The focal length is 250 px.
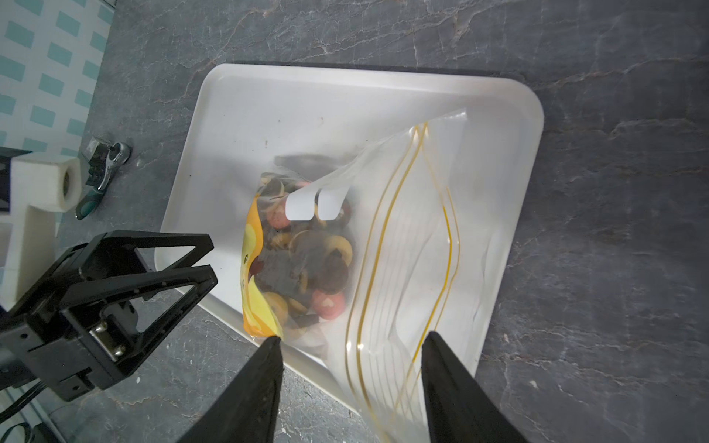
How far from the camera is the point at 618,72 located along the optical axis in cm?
17.4

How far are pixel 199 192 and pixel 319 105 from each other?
0.629ft

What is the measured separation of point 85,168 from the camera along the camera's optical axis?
423 mm

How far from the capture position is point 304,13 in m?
0.29

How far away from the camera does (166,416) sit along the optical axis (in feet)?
1.00

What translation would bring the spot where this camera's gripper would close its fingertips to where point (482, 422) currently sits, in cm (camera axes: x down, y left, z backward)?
(-0.5, -3.1, 3.6)

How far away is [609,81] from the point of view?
0.18 meters

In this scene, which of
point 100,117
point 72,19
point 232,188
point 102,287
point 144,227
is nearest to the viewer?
point 102,287

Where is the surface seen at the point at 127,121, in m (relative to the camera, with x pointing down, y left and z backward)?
(-0.148, 0.378, -0.425)

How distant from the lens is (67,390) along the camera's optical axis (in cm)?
16.8

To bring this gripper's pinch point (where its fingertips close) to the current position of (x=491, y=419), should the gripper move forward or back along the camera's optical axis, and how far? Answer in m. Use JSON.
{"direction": "back", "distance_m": 0.036}

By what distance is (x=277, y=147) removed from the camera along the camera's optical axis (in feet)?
0.93

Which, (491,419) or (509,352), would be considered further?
(509,352)

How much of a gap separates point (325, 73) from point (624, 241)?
0.914 feet

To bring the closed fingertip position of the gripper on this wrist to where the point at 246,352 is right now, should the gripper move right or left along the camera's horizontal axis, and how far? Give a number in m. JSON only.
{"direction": "left", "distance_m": 0.112}

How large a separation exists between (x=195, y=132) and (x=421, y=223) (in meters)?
0.32

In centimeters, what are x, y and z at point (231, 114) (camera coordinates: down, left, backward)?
(-11.9, 15.0, -31.9)

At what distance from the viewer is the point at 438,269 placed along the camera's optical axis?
0.20 m

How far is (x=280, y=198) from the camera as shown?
184 mm

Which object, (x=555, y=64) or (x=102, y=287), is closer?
(x=102, y=287)

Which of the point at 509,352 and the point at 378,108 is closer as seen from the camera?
the point at 509,352

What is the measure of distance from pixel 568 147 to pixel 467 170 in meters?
0.07

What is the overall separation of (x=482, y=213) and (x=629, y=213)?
0.283 ft

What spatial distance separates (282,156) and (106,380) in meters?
0.22

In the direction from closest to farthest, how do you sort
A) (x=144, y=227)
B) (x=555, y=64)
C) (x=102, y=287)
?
1. (x=102, y=287)
2. (x=555, y=64)
3. (x=144, y=227)

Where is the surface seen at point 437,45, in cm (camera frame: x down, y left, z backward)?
(-14.5, -8.2, -22.8)

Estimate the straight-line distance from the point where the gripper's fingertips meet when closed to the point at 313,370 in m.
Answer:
0.17
